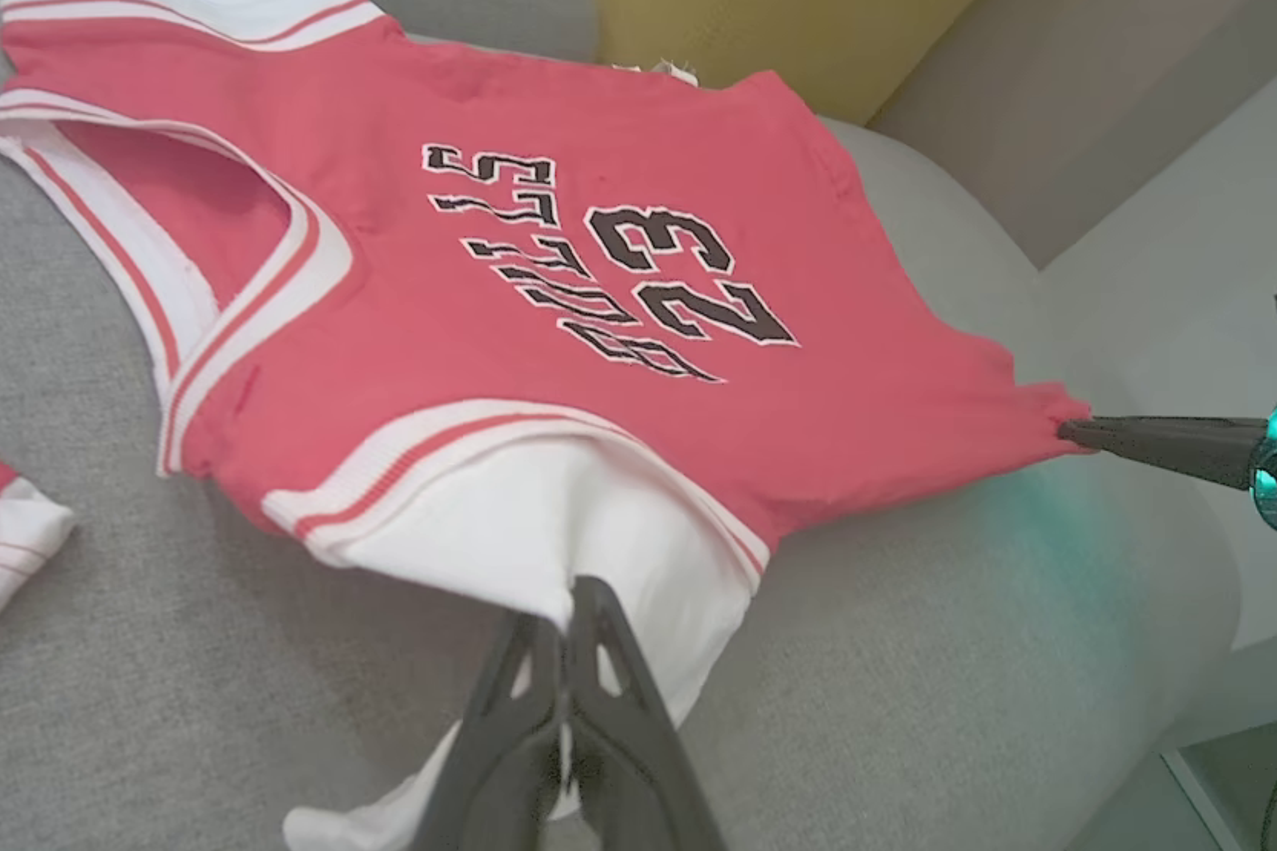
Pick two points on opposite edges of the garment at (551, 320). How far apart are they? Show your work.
Actual size ≈ 36.5 cm
Edge pixels: (9, 80), (937, 491)
Size in pixels = √((937 − 9)² + (491 − 80)²) = 1015 px
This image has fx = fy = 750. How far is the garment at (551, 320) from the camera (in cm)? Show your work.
Distance from the camera = focal length × actual size ÷ size in pixels = 750 × 36.5 ÷ 1015 = 27.0 cm
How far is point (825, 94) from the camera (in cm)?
70.3
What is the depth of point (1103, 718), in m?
0.377
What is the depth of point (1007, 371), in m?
0.405
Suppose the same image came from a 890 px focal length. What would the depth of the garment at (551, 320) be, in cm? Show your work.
Distance from the camera = focal length × actual size ÷ size in pixels = 890 × 36.5 ÷ 1015 = 32.0 cm
